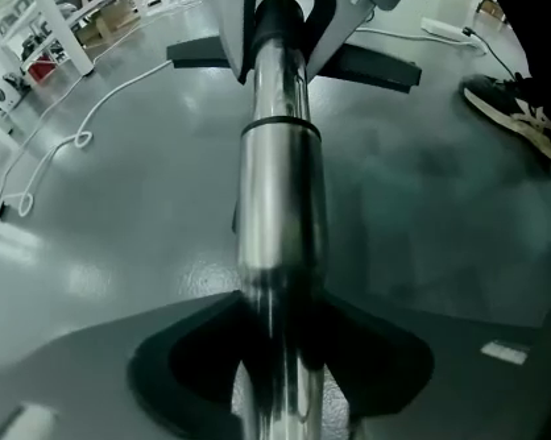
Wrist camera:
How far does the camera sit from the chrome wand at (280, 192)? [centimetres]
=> 8.5cm
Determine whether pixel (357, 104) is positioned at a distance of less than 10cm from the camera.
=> no
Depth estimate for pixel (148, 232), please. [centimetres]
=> 23.8cm
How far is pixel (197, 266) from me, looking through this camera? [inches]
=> 8.5in
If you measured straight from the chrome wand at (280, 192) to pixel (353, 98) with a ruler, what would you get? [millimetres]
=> 308mm
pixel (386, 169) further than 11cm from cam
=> yes
